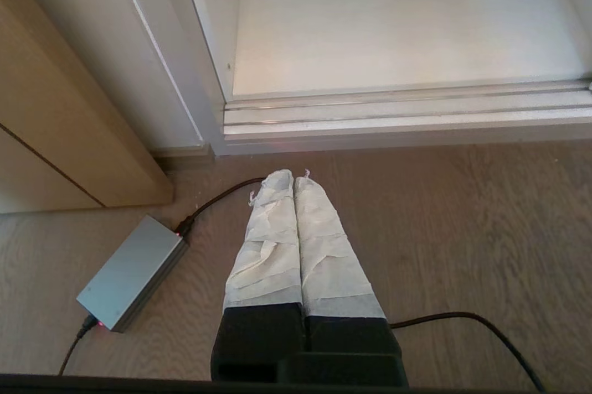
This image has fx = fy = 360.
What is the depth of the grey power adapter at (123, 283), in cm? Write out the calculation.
Physical size ≈ 21.1 cm
Edges: (95, 321), (167, 228)
Apparent size = √((167 − 95)² + (321 − 228)²) = 118 px
Distance = focal length × physical size / apparent size = 360 × 21.1 / 118 = 64.4 cm
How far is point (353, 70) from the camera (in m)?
0.808
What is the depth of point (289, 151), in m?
0.823
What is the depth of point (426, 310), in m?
0.650
